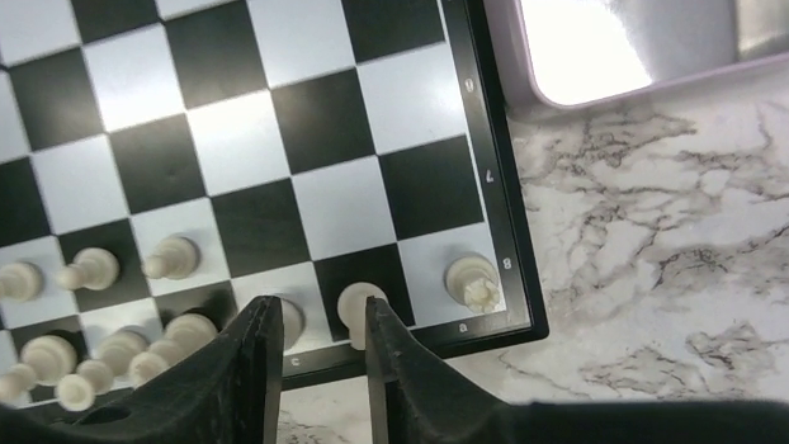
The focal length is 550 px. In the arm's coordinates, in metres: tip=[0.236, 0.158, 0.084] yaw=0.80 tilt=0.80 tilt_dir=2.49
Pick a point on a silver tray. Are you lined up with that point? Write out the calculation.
Silver tray: pixel (689, 9)
Where the gripper would land if lowered straight down: (345, 281)
Error right in the picture ≈ 0.119 m
Error up in the picture ≈ 0.094 m
Picture right, in the arm's axes = (cos(yaw), sin(yaw)) = (cos(0.80), sin(0.80)) = (0.697, 0.717)
Picture up, in the arm's axes = (-sin(yaw), cos(yaw)) = (-0.717, 0.697)
Move = error right × picture right + error up × picture up = 0.119 × (0.697, 0.717) + 0.094 × (-0.717, 0.697) = (0.016, 0.151) m
Goal = tip + move = (0.236, 0.158) + (0.016, 0.151) = (0.252, 0.309) m
Distance to move = √(0.016² + 0.151²) = 0.152 m
Lined up (within 0.02 m)? 0.152 ≥ 0.02, so no
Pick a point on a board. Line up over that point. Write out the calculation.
Board: pixel (220, 61)
Where the gripper would land if lowered straight down: (345, 281)
Error right in the picture ≈ -0.043 m
Error up in the picture ≈ 0.078 m
Picture right, in the arm's axes = (cos(yaw), sin(yaw)) = (cos(0.80), sin(0.80)) = (0.697, 0.717)
Picture up, in the arm's axes = (-sin(yaw), cos(yaw)) = (-0.717, 0.697)
Move = error right × picture right + error up × picture up = -0.043 × (0.697, 0.717) + 0.078 × (-0.717, 0.697) = (-0.086, 0.024) m
Goal = tip + move = (0.236, 0.158) + (-0.086, 0.024) = (0.150, 0.182) m
Distance to move = √((-0.086)² + 0.024²) = 0.089 m
Already lined up (within 0.02 m)? 0.089 ≥ 0.02, so no
